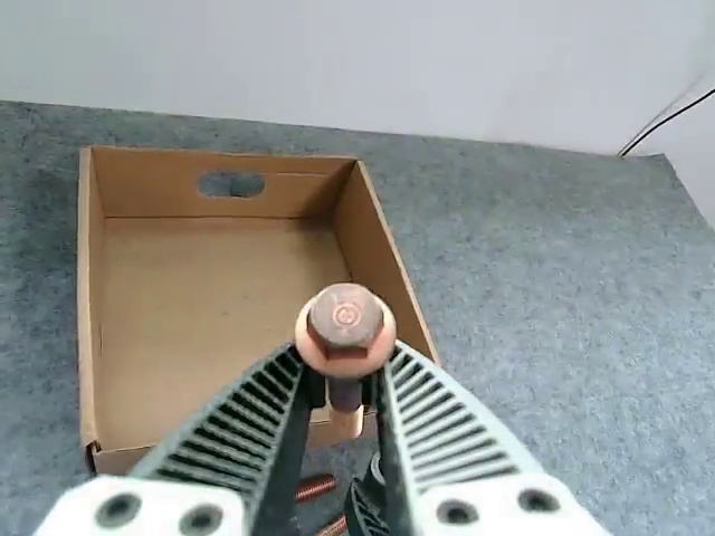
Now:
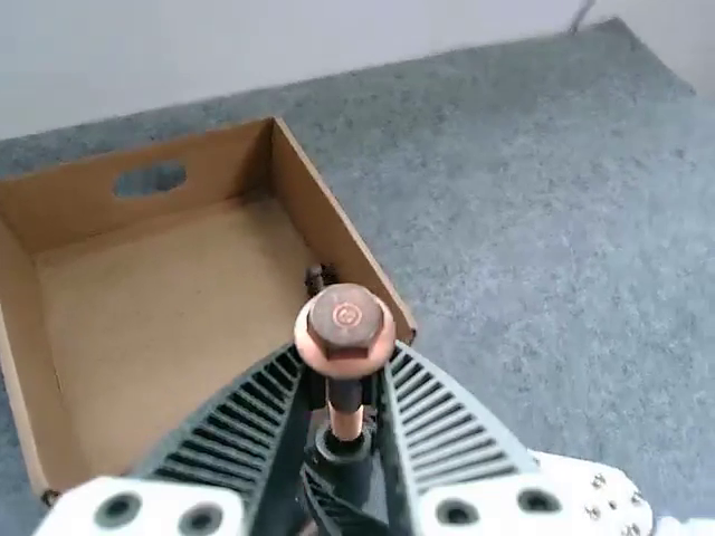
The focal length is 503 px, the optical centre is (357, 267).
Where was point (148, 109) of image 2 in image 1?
[234, 118]
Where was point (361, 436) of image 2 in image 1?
hidden
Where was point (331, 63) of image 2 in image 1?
[406, 124]
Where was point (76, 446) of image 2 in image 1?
[102, 411]
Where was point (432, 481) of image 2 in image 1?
on the gripper
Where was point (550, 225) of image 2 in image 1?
[570, 327]
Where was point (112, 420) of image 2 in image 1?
[139, 396]
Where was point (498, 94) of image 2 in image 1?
[547, 194]
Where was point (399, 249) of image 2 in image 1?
[432, 311]
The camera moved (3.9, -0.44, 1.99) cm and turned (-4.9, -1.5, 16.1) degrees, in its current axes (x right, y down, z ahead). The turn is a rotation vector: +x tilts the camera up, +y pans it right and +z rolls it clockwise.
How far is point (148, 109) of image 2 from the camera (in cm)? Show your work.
Match in image 1: (234, 118)
Lens distortion: small
Corrected for the turn = (234, 118) rotated by (4.9, 1.5, -16.1) degrees = (202, 111)
Parallax in x = 202 - 148 = 54 px
Pixels from centre = 202 - 357 = -155 px
Depth = (focal length * move right - pixels from centre * move ahead) / parallax = (503 * 3.9 - (-155) * 1.99) / 54 = (1961.7 - (-308.45)) / 54 = 2270.15 / 54 = 42.0 cm
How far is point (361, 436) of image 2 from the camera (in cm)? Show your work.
Match in image 1: hidden, so can't triangulate
Estimated depth ≈ 15.3 cm
